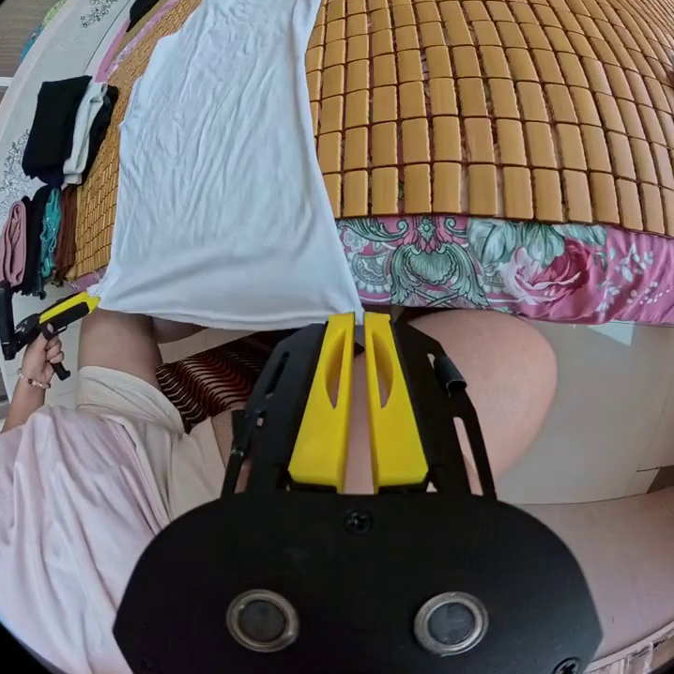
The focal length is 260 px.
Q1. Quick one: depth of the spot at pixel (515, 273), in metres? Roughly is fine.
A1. 0.17m

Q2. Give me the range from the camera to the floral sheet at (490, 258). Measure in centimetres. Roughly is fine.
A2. 17cm

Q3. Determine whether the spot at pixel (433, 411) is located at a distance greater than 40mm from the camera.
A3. yes

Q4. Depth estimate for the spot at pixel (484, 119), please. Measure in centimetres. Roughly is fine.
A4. 14cm

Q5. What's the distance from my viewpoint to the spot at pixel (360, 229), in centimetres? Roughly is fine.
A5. 20cm

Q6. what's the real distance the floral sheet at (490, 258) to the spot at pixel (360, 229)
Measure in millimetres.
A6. 106mm

